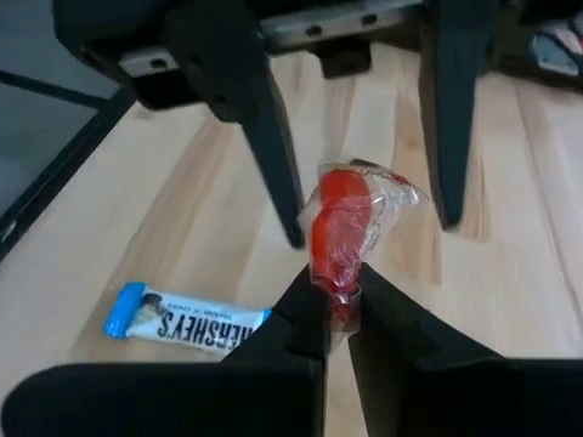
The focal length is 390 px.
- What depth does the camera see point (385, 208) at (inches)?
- 4.3 in
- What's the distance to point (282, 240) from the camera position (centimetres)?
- 27.6 cm
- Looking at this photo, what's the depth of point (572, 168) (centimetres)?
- 37.3 cm
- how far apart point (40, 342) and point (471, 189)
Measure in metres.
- 0.327 m
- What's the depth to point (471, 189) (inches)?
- 13.2 in
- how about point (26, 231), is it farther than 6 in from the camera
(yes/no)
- yes
